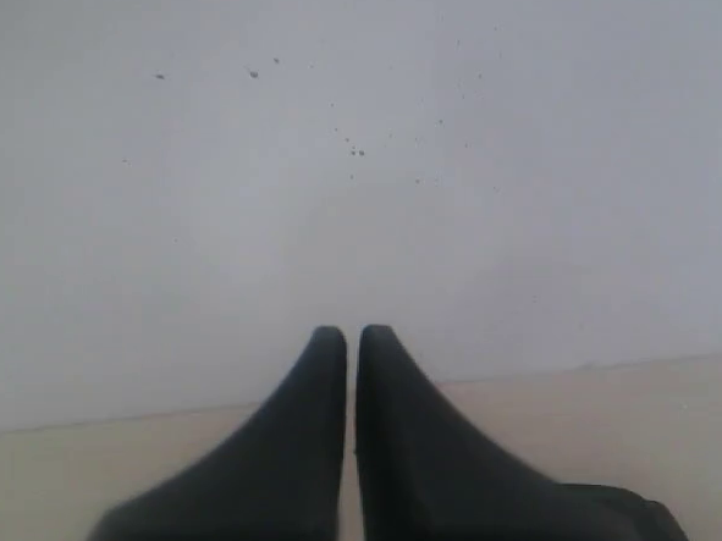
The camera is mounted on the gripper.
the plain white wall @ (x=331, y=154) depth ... 61.2 centimeters
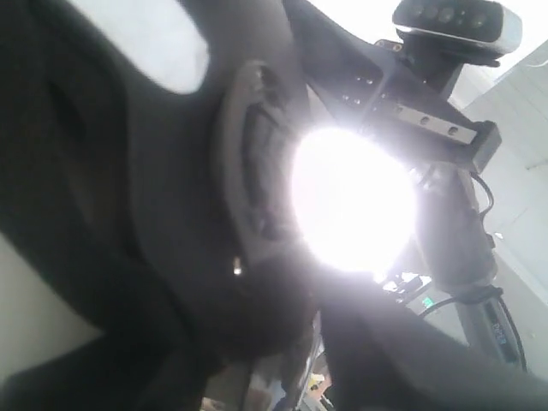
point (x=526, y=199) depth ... 495.2 centimeters
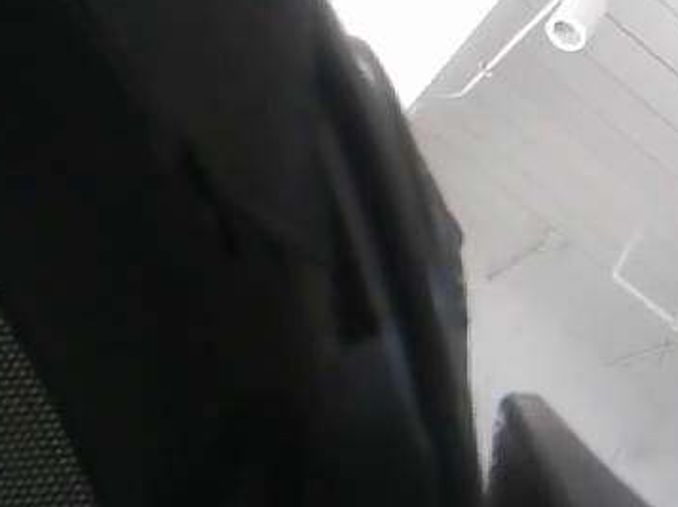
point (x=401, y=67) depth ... 365.7 centimeters
